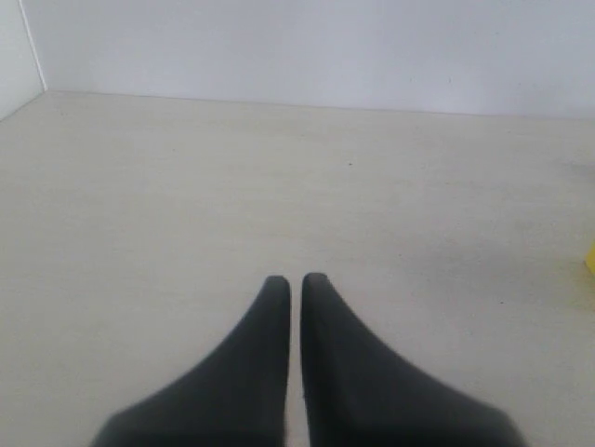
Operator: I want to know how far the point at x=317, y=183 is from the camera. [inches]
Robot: 19.3 inches
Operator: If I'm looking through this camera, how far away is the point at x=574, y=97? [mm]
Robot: 621 millimeters
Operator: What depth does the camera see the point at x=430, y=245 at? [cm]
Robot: 41.1 centimeters
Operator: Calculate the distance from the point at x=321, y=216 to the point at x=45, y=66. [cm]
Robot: 47.6 centimeters
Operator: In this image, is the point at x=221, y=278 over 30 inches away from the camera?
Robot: no
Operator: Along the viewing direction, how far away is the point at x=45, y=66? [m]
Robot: 0.649 meters
